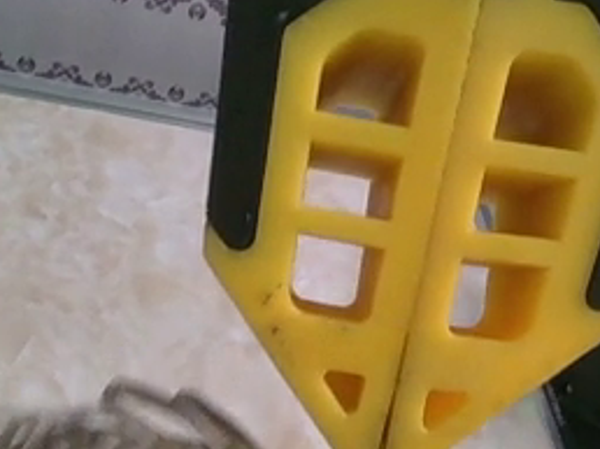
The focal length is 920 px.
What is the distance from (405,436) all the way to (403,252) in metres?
0.025

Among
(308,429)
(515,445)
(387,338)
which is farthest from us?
(515,445)

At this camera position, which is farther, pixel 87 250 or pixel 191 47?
pixel 191 47

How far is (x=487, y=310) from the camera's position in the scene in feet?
0.379

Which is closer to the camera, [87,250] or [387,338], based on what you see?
[387,338]

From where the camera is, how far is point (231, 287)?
0.354 feet

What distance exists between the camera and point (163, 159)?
65.6cm

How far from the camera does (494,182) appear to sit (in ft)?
0.349

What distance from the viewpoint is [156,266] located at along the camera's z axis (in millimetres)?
578

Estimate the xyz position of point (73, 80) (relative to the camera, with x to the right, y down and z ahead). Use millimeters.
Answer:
(-183, -117, 762)

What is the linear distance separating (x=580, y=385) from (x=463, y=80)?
1.675 feet

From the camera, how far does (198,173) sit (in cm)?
65.6

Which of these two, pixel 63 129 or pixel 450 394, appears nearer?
pixel 450 394

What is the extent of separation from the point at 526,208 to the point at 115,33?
668 millimetres

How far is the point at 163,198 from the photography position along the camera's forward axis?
24.69 inches

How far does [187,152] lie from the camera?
0.669 metres

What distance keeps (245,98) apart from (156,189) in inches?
21.17

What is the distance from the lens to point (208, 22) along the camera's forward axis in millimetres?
738

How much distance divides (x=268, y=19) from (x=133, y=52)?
2.213 feet

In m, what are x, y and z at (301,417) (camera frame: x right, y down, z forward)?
(0.001, 0.111, 0.523)

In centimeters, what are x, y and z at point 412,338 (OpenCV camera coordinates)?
(1.4, 1.4, 10.9)

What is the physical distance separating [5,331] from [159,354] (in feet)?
0.276

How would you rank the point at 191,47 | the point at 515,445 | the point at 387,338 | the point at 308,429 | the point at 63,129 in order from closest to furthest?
the point at 387,338 → the point at 308,429 → the point at 515,445 → the point at 63,129 → the point at 191,47
